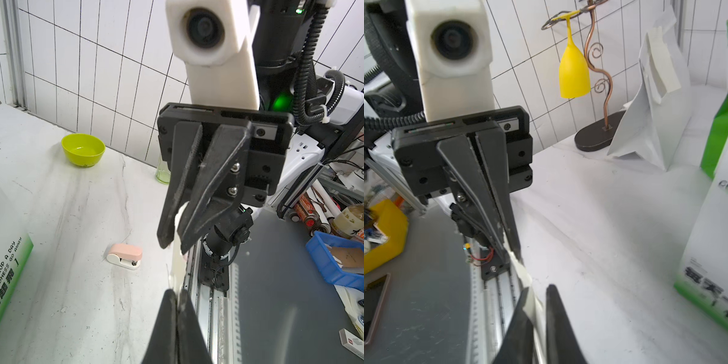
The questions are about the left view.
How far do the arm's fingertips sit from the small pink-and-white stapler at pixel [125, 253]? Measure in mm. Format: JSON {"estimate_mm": 322}
